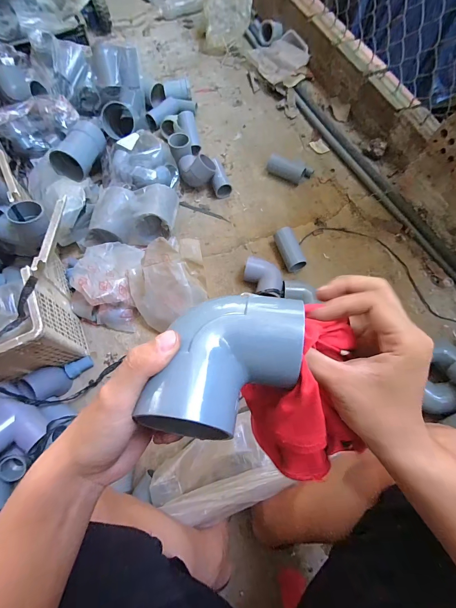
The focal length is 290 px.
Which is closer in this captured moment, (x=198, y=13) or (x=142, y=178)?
(x=142, y=178)

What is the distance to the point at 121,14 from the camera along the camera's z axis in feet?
4.505

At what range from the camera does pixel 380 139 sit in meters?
0.981

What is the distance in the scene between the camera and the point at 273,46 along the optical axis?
3.992 ft

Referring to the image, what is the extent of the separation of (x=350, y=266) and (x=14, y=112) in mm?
1053

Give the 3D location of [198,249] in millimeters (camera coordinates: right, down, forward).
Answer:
(-77, -142, 753)

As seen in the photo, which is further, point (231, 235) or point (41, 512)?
point (231, 235)

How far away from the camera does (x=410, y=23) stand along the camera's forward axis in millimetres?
860

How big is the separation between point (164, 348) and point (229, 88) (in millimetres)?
1335

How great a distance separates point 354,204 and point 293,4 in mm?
920

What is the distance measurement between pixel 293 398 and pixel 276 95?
1.291m

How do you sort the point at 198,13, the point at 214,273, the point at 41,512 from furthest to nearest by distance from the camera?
the point at 198,13
the point at 214,273
the point at 41,512

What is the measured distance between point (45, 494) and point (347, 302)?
0.232m

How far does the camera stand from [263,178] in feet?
3.184

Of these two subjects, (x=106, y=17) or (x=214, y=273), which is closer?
(x=214, y=273)

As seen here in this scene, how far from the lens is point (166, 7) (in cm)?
139.0

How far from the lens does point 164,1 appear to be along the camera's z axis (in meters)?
1.416

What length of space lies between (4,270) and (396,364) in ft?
2.860

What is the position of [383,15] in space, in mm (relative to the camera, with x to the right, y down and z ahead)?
(500, -931, 939)

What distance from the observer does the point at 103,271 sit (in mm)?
731

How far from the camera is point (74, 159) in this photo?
834 mm

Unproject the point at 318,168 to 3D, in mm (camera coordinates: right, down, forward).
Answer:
(304, -458, 982)

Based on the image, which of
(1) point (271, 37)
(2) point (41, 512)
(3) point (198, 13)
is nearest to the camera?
(2) point (41, 512)
